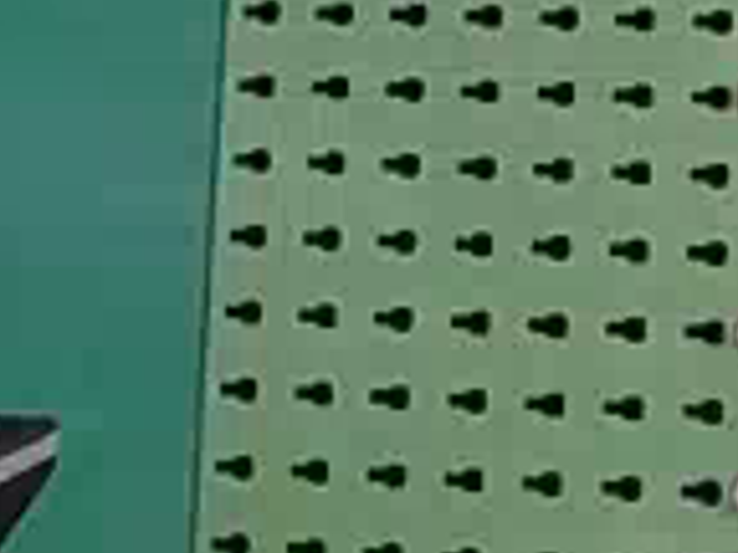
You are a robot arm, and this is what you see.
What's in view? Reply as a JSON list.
["green panel with keyhole-shaped slots", "teal surface", "dark pointed object with a light grey stripe"]
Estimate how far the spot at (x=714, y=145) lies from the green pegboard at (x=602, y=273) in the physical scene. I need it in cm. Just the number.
11
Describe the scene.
A pale green panel with rows of dark keyhole-shaped slots fills most of the view. To its left is a plain teal surface, and a dark pointed object with a light grey stripe pokes in at the lower left. The picture is rather blurry.
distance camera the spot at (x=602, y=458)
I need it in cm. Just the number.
72
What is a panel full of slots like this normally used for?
Hanging tools or parts
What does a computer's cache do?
Keeps often-used data quickly accessible
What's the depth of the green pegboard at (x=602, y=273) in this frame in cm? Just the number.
72
